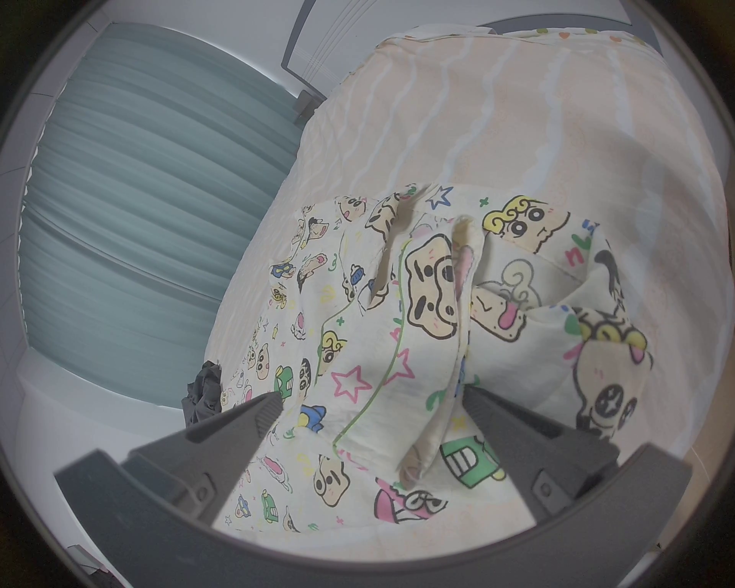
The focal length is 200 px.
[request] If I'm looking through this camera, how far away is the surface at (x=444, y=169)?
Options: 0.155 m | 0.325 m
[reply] 0.155 m
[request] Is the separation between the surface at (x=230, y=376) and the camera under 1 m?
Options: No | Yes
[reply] Yes
